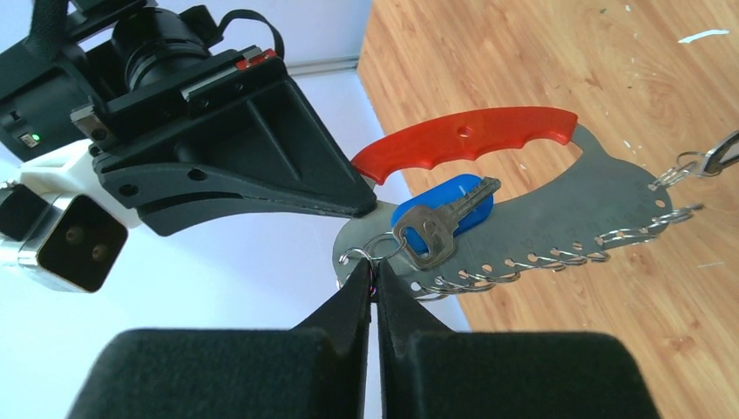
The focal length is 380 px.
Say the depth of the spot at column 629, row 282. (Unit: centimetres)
Approximately 41.3 cm

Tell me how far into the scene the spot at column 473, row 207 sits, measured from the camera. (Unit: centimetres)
Approximately 15.5 cm

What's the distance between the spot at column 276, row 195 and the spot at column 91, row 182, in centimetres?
Approximately 10.2 cm

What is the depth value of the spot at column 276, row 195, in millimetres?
Approximately 171 mm

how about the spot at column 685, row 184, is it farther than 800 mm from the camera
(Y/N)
N

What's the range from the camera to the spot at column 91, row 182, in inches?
Approximately 7.5 in

